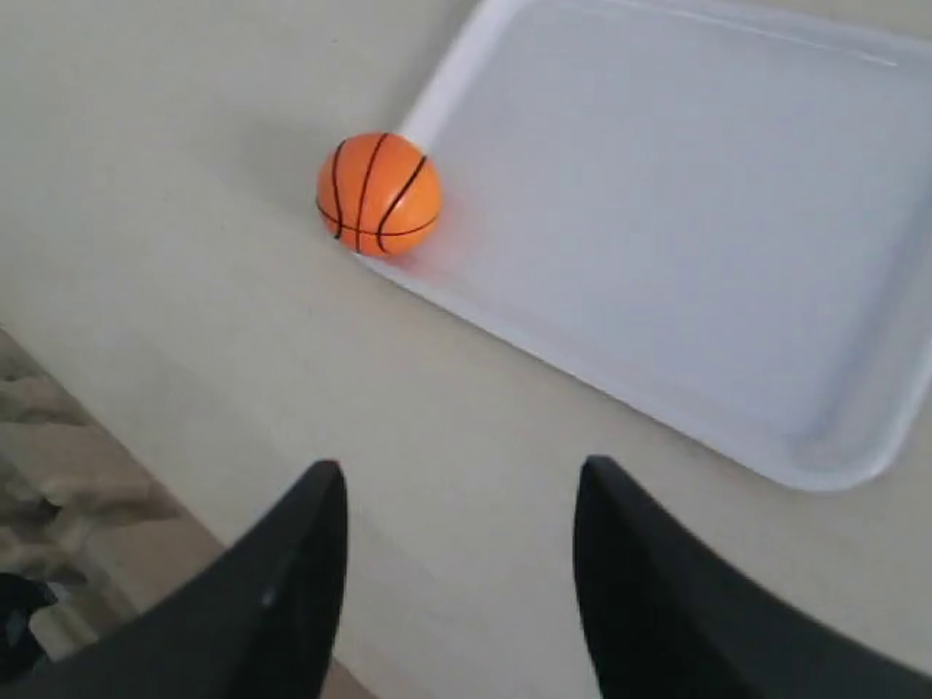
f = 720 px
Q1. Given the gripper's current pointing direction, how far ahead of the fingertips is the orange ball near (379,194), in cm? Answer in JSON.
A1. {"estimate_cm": 21.6}

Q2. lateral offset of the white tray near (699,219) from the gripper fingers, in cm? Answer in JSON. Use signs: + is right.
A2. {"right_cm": 10.9}

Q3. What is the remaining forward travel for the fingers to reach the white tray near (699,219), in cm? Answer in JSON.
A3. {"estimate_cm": 21.8}

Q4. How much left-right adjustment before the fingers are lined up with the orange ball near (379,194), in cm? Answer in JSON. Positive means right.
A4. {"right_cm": -3.5}

